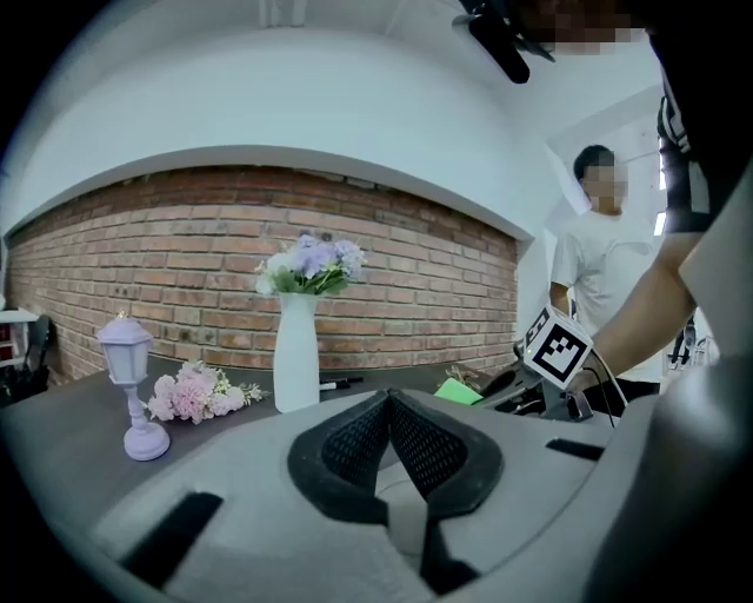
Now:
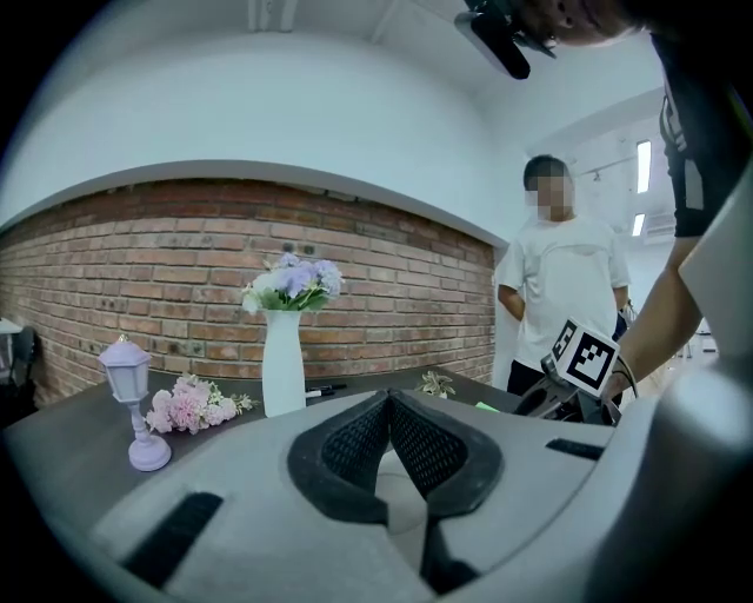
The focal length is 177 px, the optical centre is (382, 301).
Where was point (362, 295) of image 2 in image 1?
[382, 284]
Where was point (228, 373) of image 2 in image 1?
[240, 363]
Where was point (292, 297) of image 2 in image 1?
[309, 278]
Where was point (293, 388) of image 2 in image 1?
[306, 378]
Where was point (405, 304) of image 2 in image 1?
[425, 296]
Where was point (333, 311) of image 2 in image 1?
[350, 301]
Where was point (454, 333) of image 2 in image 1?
[476, 329]
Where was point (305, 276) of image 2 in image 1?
[323, 256]
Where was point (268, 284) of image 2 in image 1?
[284, 263]
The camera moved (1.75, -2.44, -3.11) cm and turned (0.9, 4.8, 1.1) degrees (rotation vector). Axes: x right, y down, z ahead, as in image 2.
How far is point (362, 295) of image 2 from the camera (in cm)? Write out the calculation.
In image 1: (382, 284)
Lens distortion: small
Without the rotation = (382, 284) rotated by (-0.9, -4.8, -1.1) degrees = (367, 287)
Parallax in y = 287 - 295 = -8 px, too small to triangulate
Depth by eye ≈ 65.0 cm
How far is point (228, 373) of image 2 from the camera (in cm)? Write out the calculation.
In image 1: (240, 363)
Lens distortion: too large to triangulate
Depth by eye ≈ 44.2 cm
